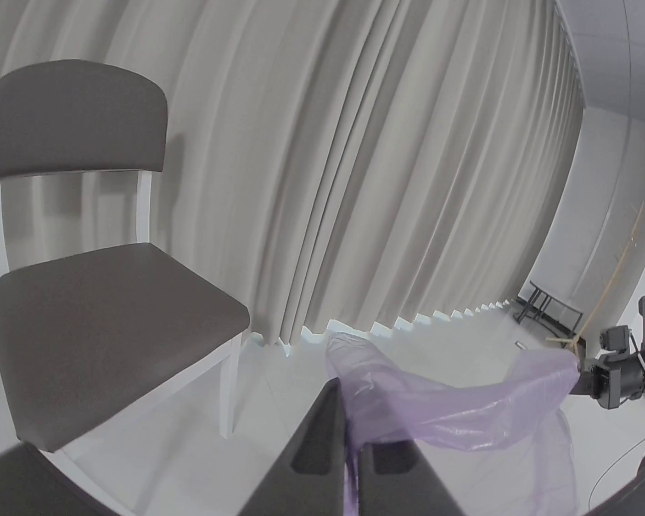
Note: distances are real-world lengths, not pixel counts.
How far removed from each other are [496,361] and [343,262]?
4.113 ft

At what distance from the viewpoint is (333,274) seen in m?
0.943

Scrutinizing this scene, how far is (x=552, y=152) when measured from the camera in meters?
1.502

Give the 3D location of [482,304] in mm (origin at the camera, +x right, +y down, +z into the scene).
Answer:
(1504, 446, 1925)

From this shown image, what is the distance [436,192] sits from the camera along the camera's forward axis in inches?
39.57

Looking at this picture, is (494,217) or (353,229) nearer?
(353,229)

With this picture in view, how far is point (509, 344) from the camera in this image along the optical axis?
1450 mm

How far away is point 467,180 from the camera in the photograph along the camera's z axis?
41.93 inches

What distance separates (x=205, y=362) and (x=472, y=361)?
1412 millimetres

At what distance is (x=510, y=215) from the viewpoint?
1500 millimetres

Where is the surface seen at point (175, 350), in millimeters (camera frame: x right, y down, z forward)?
(-196, 121, 276)

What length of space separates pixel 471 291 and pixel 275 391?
1633 mm

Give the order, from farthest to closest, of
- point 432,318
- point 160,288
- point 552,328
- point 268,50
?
1. point 552,328
2. point 432,318
3. point 268,50
4. point 160,288

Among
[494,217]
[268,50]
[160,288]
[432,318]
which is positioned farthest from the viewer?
[432,318]

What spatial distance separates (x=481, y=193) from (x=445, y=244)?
0.412 meters

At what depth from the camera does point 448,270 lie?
137.2 cm

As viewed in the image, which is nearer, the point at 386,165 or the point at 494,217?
the point at 386,165

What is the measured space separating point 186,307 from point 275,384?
548 mm

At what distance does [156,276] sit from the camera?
403mm

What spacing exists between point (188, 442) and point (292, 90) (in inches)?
38.44

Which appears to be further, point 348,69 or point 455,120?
point 455,120

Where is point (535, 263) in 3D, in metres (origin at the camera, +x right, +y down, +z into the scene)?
(2.612, 0.073, 2.245)

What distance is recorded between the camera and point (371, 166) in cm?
80.2
